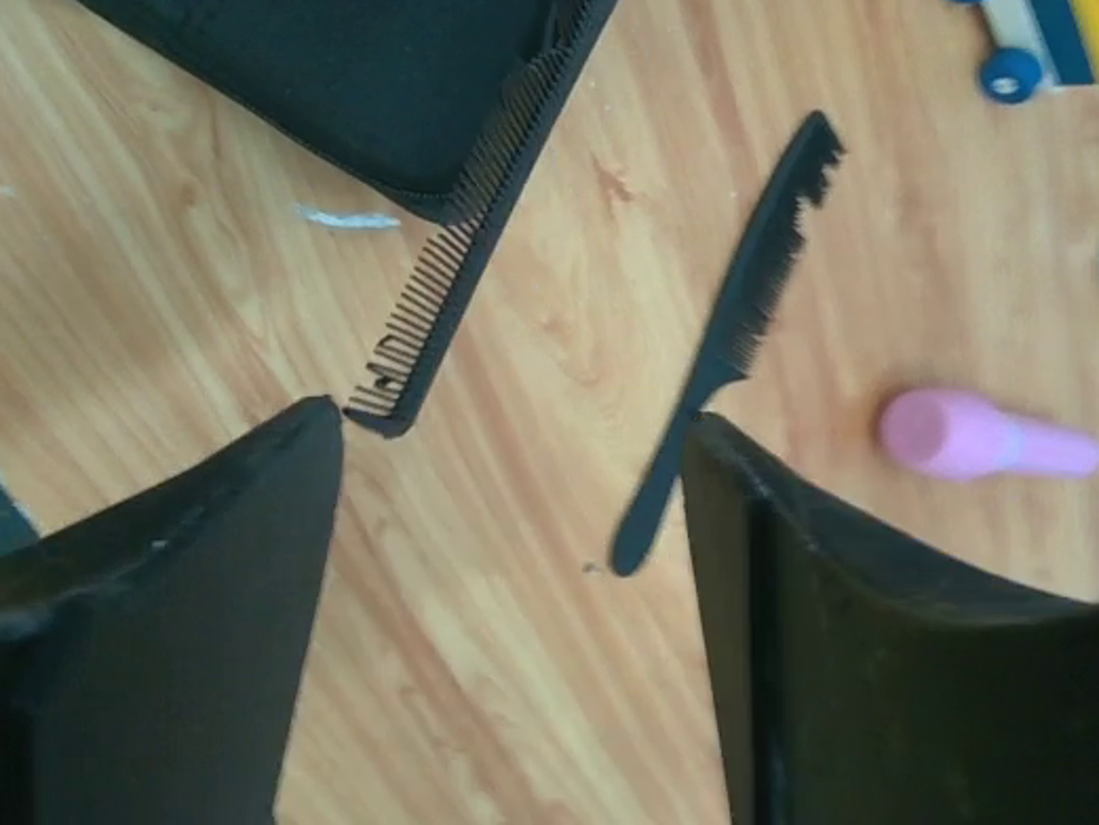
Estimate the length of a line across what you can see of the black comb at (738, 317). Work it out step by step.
Real size: about 20.3 cm
Edge pixels: (628, 574), (824, 119)
Size in pixels = sqrt((824 - 628)^2 + (574 - 119)^2) = 495 px
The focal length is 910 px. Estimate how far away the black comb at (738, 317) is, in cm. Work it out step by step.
Depth = focal length * real size / size in pixels = 910 * 20.3 / 495 = 37.3 cm
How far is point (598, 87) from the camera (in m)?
0.31
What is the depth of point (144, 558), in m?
0.08
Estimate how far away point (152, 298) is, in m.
0.23
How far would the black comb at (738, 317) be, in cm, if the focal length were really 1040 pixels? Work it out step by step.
Depth = focal length * real size / size in pixels = 1040 * 20.3 / 495 = 42.7 cm
